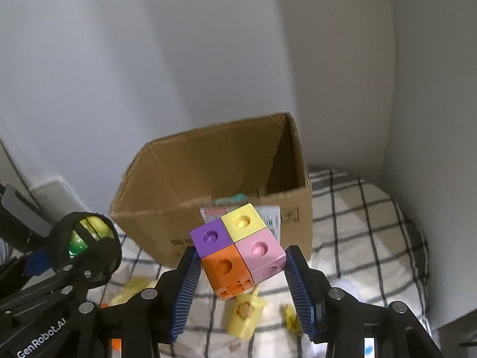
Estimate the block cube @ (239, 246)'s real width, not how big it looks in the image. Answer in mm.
Roughly 41 mm
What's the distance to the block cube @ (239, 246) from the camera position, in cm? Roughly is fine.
Roughly 11 cm
